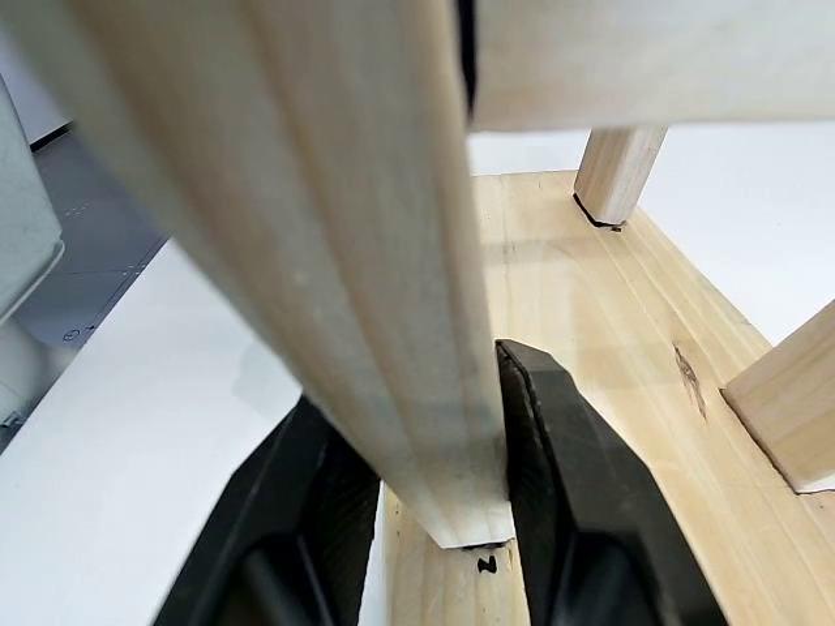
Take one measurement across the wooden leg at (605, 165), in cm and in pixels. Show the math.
True size ≈ 4.2 cm
Edge pixels: (583, 157), (644, 179)
Size in pixels = √((644 − 583)² + (179 − 157)²) = 65 px
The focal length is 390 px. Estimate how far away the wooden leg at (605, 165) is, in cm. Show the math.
Distance = focal length × true size / size in pixels = 390 × 4.2 / 65 = 25.2 cm
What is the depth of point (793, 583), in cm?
10.6
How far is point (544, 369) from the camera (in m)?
0.069
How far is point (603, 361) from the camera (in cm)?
16.7
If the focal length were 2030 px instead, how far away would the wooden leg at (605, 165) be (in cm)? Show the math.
Distance = focal length × true size / size in pixels = 2030 × 4.2 / 65 = 131.2 cm
